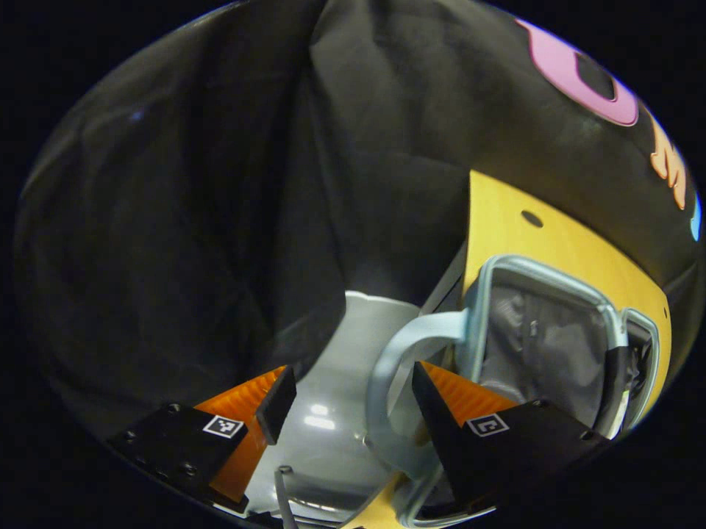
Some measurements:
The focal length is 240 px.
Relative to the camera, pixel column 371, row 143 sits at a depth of 47.4 cm.
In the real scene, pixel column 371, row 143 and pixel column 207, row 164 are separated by 36.3 cm, point to point.
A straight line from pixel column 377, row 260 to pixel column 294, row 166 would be 45.4 cm long.
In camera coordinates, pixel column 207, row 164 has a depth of 25.2 cm.
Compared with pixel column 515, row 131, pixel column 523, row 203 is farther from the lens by 8.1 cm.
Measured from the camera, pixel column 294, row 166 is 44.5 cm away.
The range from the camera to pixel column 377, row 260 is 78.5 cm.
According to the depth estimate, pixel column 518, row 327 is 17.9 cm from the camera.
